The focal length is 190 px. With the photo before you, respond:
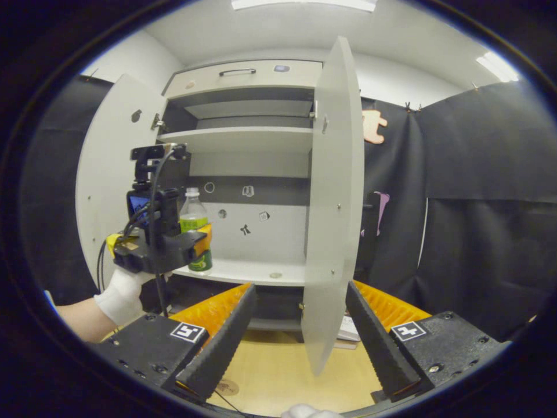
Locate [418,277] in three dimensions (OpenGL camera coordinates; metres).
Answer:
(0.868, -0.487, -0.841)

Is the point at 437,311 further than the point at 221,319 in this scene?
Yes

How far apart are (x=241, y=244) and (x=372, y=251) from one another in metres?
0.742

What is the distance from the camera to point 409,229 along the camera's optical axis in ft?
2.912

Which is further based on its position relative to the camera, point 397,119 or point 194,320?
point 397,119

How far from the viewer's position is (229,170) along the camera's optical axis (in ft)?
2.445

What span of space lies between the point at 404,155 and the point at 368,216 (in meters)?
0.489

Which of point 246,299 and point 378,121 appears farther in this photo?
point 378,121

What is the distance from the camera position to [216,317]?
0.095m

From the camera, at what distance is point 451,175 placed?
63.7 centimetres

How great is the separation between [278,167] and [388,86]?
115.2 centimetres

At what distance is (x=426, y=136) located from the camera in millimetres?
785

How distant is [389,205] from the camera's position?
928 millimetres

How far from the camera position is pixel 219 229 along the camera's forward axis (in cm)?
76.7

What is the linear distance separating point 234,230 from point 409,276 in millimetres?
1084

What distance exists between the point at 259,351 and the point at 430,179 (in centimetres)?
126.8

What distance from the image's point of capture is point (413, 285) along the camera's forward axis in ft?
2.846

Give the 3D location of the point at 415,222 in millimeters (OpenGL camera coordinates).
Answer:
(800, -87, -874)

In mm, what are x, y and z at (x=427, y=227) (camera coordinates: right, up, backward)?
(869, -122, -828)

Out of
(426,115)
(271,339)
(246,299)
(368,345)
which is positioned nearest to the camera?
(368,345)

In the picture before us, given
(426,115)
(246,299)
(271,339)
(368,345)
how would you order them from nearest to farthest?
(368,345)
(246,299)
(271,339)
(426,115)

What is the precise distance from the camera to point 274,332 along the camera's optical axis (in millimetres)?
556

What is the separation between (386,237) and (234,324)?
1076 mm
